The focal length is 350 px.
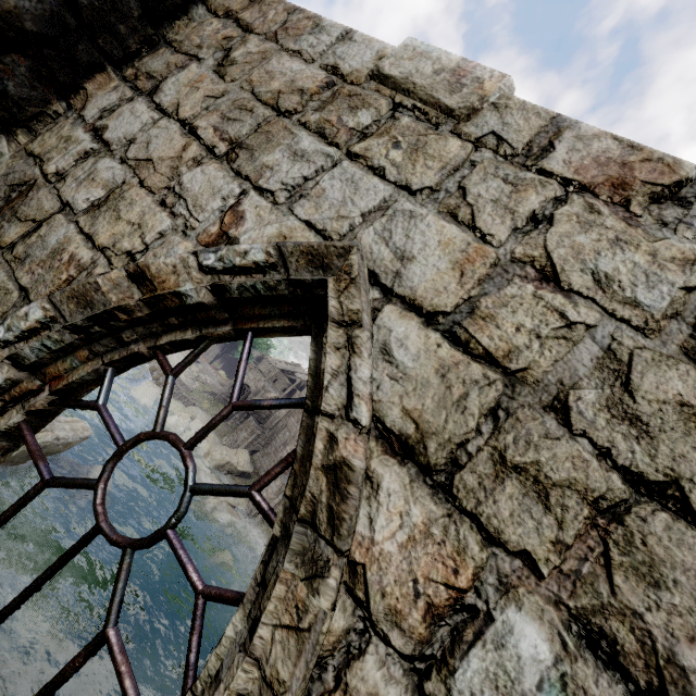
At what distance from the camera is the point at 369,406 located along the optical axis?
1175 millimetres

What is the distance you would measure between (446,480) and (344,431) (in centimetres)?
36

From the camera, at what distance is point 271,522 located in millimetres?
1333

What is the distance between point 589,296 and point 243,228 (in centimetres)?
149

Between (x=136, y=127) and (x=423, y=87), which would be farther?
(x=136, y=127)

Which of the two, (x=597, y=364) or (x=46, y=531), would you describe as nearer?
(x=597, y=364)

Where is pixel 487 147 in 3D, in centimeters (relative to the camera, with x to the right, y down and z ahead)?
(64, -91, 159)

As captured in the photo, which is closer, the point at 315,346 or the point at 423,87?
the point at 315,346

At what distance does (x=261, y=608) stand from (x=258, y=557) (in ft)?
92.1

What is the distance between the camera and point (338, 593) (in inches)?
39.8

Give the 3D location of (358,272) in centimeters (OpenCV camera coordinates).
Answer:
(4, -30, 137)

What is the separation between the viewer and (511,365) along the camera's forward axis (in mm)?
1194

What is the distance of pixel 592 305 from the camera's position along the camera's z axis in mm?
1222

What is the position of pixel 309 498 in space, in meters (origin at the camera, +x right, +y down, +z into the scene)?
(-0.13, 0.49, 1.13)

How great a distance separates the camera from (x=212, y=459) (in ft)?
101

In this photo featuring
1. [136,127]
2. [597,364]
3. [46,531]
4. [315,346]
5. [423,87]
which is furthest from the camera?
[46,531]

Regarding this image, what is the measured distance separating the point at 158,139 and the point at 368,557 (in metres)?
2.46

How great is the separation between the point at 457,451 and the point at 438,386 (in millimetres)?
223

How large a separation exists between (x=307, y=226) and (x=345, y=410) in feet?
2.93

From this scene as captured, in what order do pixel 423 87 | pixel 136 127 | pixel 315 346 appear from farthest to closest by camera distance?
pixel 136 127 > pixel 423 87 > pixel 315 346

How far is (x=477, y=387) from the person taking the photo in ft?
3.90

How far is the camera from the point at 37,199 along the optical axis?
2086 millimetres

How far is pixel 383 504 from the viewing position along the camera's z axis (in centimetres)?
110
